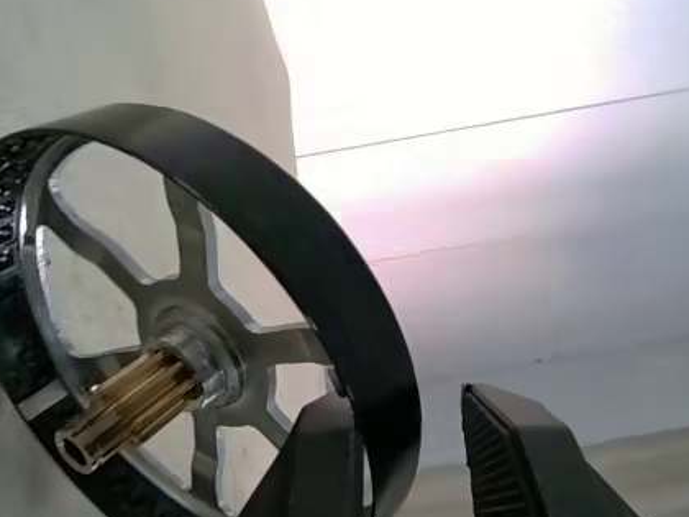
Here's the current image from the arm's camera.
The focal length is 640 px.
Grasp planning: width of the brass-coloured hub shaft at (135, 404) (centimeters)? I'd say 1.2 cm.
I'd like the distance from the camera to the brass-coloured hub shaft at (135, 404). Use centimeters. About 10.9 cm from the camera.
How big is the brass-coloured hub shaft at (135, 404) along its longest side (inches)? It's 1.1 in long.
